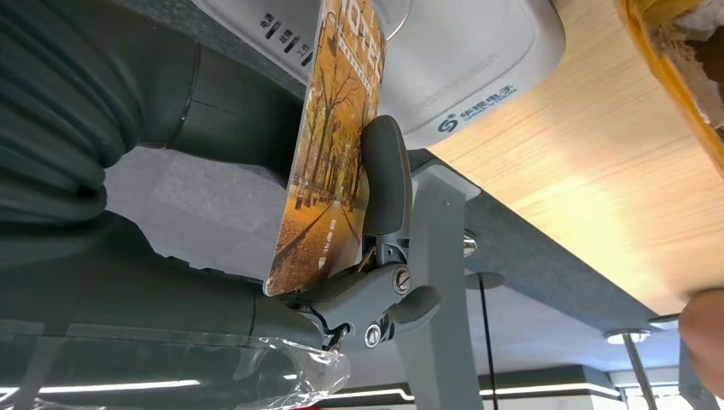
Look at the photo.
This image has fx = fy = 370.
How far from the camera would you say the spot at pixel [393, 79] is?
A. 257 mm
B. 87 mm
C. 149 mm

C

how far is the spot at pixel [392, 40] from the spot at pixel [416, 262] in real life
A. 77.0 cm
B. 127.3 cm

B

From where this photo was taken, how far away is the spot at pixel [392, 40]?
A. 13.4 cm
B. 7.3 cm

A

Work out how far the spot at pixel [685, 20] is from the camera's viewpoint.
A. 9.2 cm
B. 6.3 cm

A

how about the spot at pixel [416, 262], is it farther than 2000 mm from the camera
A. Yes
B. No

B

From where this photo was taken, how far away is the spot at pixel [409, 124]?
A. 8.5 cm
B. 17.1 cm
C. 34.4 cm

B

